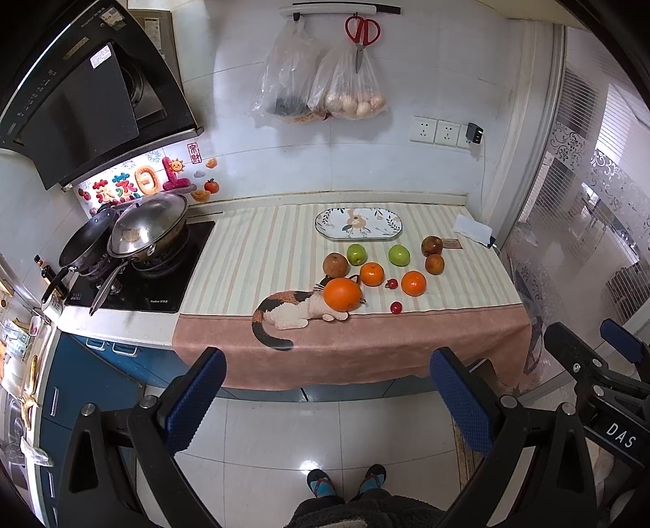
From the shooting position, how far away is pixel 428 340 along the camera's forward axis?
532mm

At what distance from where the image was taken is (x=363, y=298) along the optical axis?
614 millimetres

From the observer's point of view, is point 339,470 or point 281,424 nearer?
point 339,470

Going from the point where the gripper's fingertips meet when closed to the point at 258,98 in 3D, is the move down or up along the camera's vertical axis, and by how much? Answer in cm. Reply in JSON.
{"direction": "up", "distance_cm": 47.7}

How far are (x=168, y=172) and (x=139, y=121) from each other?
267 millimetres

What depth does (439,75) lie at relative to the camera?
1.676ft

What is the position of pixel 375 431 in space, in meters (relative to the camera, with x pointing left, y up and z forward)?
(-0.236, -0.754, 1.029)

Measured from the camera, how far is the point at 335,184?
2.779 feet

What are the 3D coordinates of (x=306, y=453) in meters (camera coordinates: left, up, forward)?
(0.096, -0.846, 0.973)

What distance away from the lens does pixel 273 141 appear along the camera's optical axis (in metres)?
0.704

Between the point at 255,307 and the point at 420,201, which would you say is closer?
the point at 255,307

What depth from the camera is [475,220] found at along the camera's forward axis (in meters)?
0.851

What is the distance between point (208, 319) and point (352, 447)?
921mm

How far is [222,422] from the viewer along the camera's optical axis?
1.056m

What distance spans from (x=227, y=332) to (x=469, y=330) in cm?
59.5

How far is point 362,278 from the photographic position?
62.9 centimetres

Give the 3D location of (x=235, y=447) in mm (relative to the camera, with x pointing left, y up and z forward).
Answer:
(459, -861, 976)

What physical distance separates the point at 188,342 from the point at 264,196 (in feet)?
1.899

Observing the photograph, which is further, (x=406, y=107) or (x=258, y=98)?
(x=406, y=107)

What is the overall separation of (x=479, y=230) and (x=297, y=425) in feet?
3.845

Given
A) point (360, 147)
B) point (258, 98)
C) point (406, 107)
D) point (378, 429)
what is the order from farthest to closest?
point (378, 429), point (360, 147), point (406, 107), point (258, 98)

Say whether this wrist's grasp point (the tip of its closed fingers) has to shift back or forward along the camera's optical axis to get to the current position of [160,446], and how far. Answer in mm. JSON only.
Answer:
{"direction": "back", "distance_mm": 83}

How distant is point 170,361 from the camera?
629 mm

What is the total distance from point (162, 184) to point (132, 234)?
0.337 metres

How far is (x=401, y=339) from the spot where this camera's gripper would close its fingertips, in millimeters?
451

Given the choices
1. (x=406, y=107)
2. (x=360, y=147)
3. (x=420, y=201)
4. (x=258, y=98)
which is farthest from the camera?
(x=420, y=201)

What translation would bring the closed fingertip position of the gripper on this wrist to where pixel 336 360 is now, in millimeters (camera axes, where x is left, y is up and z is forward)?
(-23, -162, 431)
